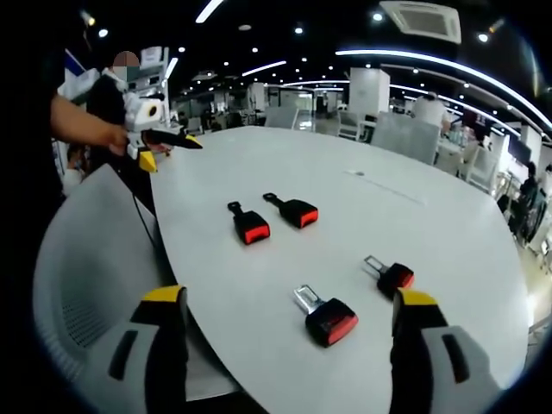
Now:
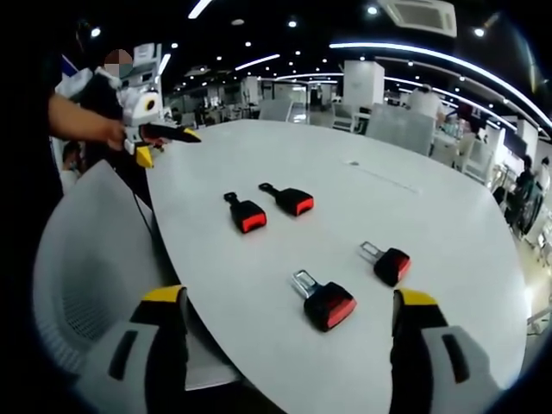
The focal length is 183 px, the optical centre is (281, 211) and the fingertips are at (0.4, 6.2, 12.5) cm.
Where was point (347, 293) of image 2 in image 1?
[349, 310]
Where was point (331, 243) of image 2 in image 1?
[335, 257]
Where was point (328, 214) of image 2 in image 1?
[332, 226]
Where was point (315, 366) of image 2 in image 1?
[314, 381]
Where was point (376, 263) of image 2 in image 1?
[380, 278]
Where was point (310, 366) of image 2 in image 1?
[309, 380]
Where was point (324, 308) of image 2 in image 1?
[325, 324]
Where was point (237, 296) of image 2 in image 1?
[238, 309]
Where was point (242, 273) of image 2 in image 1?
[244, 286]
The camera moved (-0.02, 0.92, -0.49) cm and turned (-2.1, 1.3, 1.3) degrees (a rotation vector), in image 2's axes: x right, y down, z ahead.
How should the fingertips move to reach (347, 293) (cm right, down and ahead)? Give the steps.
In image 1: (349, 310)
Lens distortion: too large to triangulate
Estimated depth ≈ 18.6 cm
Right of the camera ≈ 7.5 cm
Down from the camera ≈ 9.4 cm
Offset = (right, down, depth) − fingertips = (7.5, 9.4, 18.6) − (0.4, 6.2, 12.5) = (7.1, 3.2, 6.1) cm
Would closing now pinch that exact spot? no
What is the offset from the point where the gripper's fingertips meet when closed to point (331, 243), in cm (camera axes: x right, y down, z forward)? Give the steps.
In image 1: (335, 257)
Lens distortion: small
With the camera's turn undone = (335, 257) rotated by (2.1, -1.3, -1.3) degrees = (331, 248)
Parallax in y = 248 − 243 = 5 px, too small to triangulate
Estimated depth ≈ 29.1 cm
Right of the camera ≈ 8.2 cm
Down from the camera ≈ 5.2 cm
Offset = (right, down, depth) − fingertips = (8.2, 5.2, 29.1) − (0.4, 6.2, 12.5) = (7.8, -1.0, 16.6) cm
Would closing now pinch that exact spot? no
